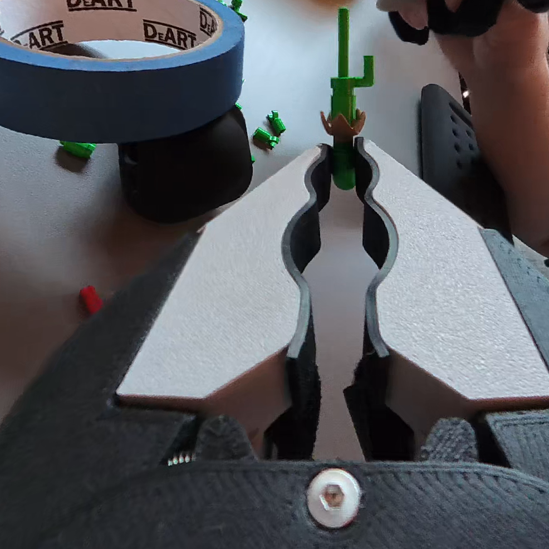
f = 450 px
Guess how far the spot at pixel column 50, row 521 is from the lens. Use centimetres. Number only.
6.4

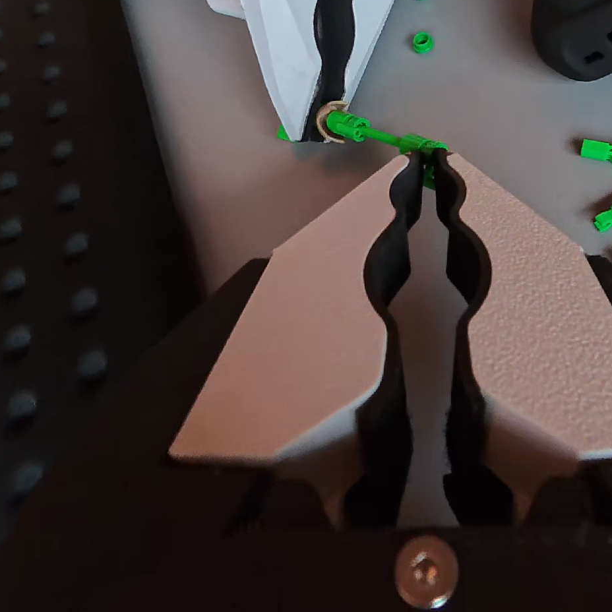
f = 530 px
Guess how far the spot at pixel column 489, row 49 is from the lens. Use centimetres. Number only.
17.3

